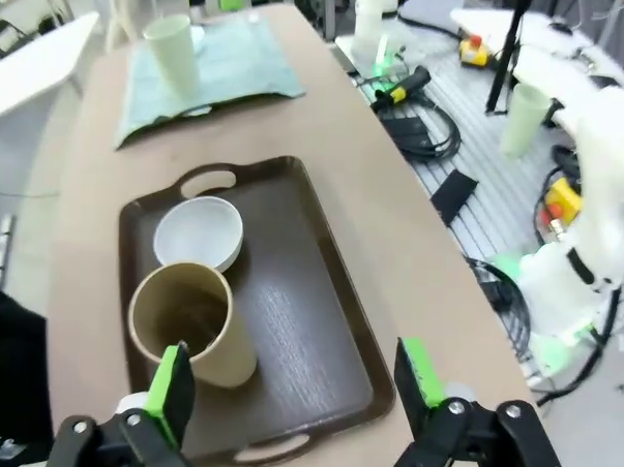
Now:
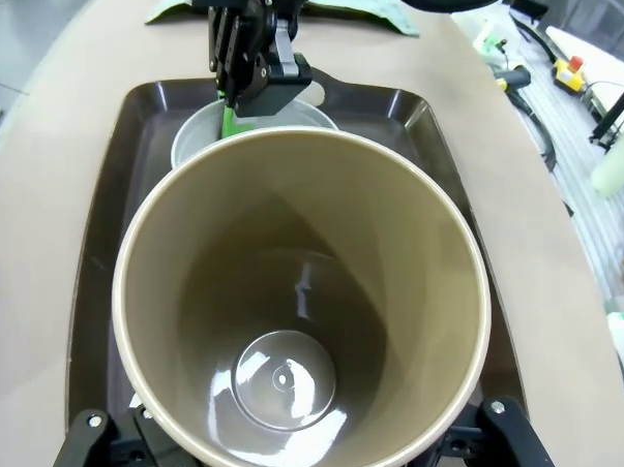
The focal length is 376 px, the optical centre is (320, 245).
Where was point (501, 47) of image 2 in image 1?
[400, 55]
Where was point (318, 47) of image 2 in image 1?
[230, 136]
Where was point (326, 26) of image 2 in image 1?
[235, 114]
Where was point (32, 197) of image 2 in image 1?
[82, 291]
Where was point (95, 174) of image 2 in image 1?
[115, 267]
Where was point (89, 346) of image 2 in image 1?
[136, 359]
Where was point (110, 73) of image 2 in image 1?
[103, 198]
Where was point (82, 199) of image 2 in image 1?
[112, 284]
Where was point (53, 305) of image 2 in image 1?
[112, 345]
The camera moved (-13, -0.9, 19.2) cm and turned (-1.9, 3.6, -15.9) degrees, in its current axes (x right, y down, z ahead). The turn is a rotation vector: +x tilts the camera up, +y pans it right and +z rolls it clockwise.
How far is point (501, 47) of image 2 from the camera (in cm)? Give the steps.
Match in image 1: (400, 55)
Lens distortion: too large to triangulate
Depth by eye ≈ 73.3 cm
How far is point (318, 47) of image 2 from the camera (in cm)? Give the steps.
Match in image 1: (230, 136)
Lens distortion: too large to triangulate
Depth by eye ≈ 41.2 cm
